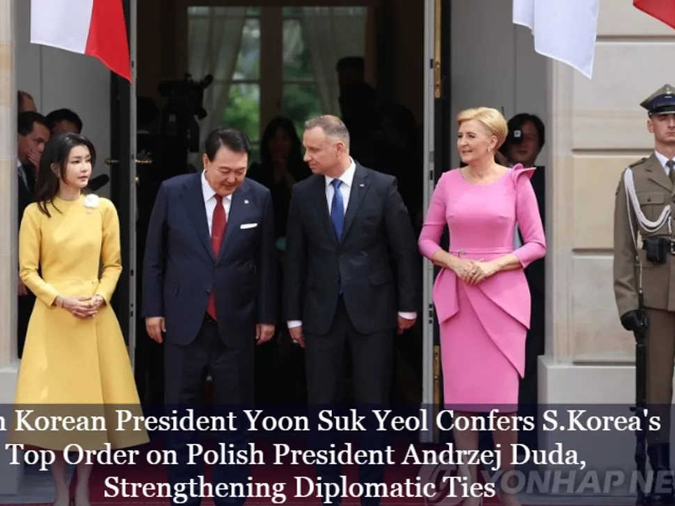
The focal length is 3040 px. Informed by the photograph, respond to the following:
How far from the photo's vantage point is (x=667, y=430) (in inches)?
582

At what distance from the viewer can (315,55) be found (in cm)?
3319

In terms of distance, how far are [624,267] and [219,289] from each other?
7.17 feet

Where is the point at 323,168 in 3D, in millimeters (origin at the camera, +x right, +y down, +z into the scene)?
(-65, -384, 13794)

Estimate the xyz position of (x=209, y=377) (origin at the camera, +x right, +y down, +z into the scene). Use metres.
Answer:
(-0.92, 0.90, 21.88)

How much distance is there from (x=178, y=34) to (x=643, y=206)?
17277mm

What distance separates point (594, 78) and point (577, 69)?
1.10 metres

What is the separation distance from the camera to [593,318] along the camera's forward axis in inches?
627

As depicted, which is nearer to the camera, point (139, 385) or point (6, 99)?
point (6, 99)

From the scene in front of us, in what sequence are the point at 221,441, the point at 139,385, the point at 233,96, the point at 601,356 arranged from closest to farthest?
the point at 221,441
the point at 601,356
the point at 139,385
the point at 233,96

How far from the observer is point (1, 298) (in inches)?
621

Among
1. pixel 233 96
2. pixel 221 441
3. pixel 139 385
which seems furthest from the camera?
pixel 233 96

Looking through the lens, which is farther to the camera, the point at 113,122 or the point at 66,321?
the point at 113,122

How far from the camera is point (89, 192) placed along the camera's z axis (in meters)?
14.2

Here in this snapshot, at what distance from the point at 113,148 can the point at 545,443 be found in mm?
3256

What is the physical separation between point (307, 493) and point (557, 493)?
1.29 metres

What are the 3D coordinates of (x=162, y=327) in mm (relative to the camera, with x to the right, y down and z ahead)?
(-799, 341, 13852)

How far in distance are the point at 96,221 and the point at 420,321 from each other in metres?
5.86

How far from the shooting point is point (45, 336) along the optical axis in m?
13.7

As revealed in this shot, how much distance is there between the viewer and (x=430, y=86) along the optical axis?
680 inches

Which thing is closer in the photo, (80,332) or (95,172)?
(80,332)

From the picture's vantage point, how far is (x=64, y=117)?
56.4 ft

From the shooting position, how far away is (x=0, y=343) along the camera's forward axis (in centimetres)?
1577
